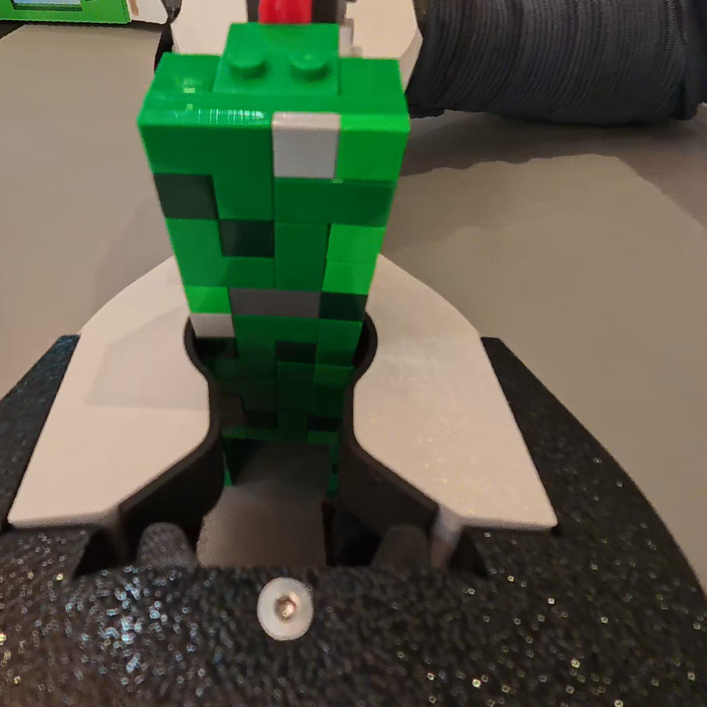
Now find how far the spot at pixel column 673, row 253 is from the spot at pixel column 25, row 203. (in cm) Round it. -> About 35 cm, straight-line.
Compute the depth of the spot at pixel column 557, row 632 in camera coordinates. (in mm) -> It's roughly 57 mm from the lens.
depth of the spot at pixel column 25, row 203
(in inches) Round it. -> Estimated at 9 in.
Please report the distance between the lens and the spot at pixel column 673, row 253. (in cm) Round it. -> Around 27 cm.
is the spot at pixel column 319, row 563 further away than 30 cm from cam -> no
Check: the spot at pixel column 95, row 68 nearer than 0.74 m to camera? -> yes
